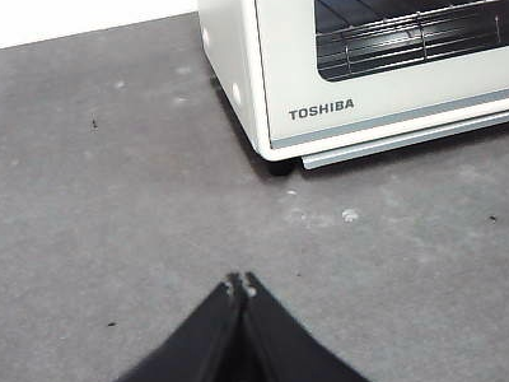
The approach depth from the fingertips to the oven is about 9.6 in.
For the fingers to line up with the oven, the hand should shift 4.0 in right.
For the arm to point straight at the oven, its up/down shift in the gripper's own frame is 1.3 in up.
